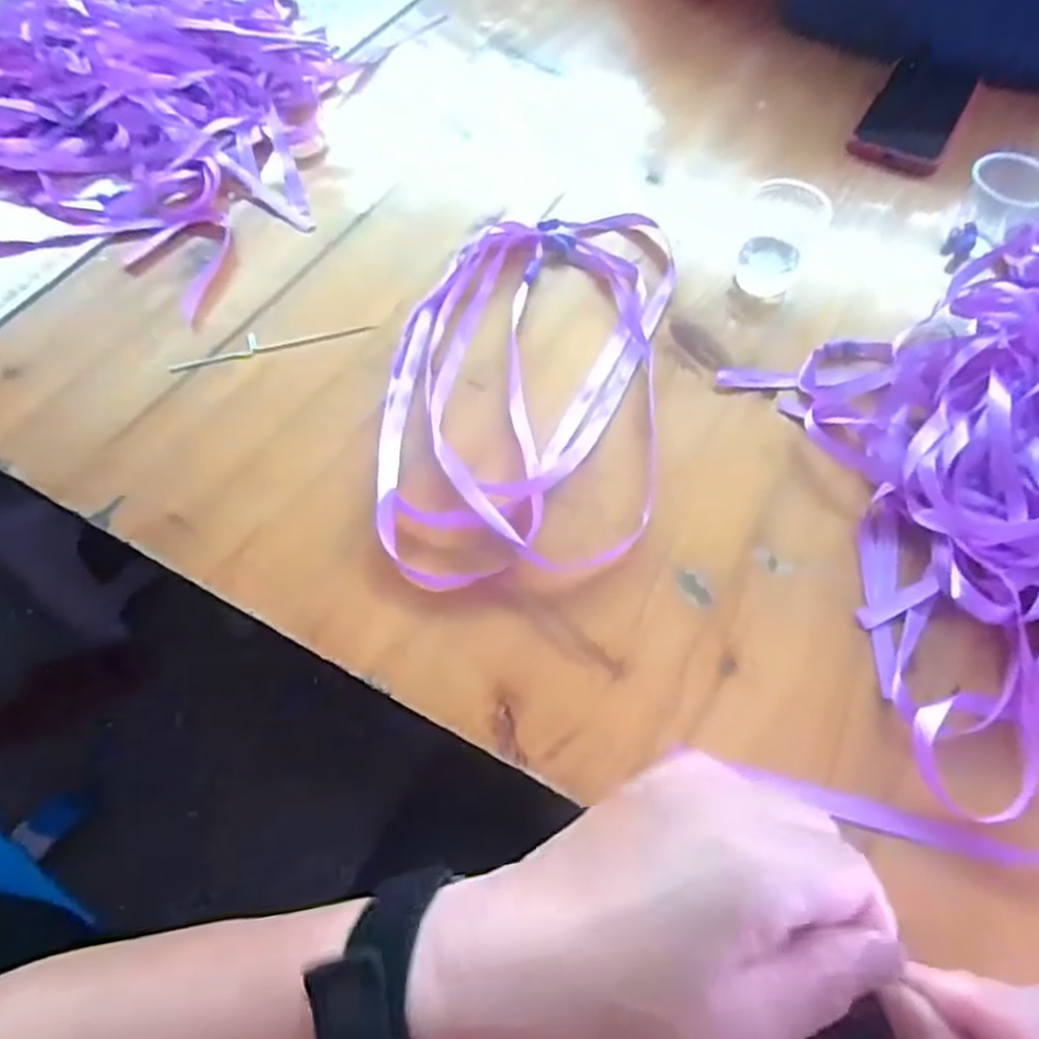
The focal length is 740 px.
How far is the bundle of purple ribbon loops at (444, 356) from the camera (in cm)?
43.0
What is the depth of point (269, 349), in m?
0.448
